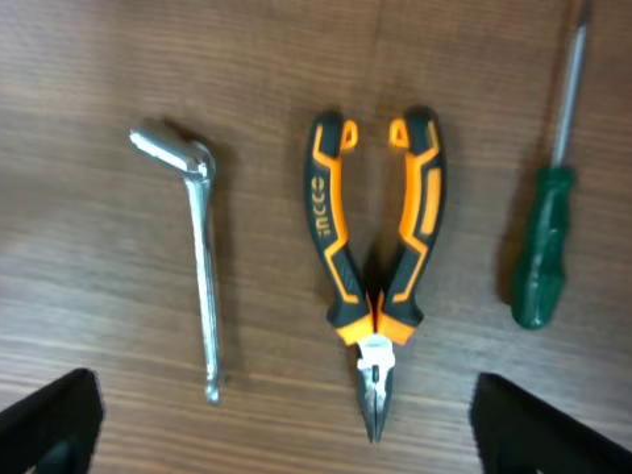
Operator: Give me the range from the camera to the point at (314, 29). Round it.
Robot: 17 cm.
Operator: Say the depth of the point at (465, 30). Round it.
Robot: 17 cm.
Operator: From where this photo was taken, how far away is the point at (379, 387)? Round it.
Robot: 21 cm.
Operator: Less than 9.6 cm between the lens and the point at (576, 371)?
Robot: No.
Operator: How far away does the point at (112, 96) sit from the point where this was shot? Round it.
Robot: 18 cm.
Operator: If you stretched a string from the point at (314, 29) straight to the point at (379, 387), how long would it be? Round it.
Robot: 16 cm.
